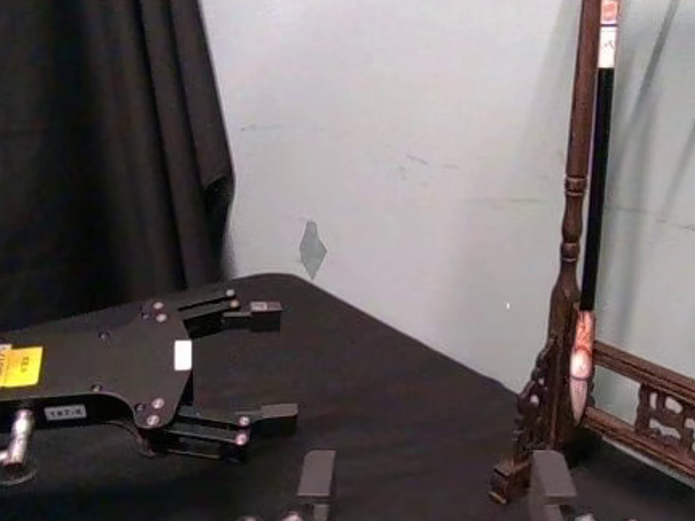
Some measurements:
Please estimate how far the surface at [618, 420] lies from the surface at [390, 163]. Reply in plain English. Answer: Estimated: 13.4in.
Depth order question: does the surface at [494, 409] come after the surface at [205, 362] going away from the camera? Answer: no
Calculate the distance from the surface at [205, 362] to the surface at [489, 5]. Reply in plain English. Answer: Just about 16.2in.
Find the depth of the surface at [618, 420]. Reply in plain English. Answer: It's roughly 14.6in from the lens.
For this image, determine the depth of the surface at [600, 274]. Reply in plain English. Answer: Roughly 17.0in.
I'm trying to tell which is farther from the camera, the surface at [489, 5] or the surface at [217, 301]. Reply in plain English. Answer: That would be the surface at [489, 5].
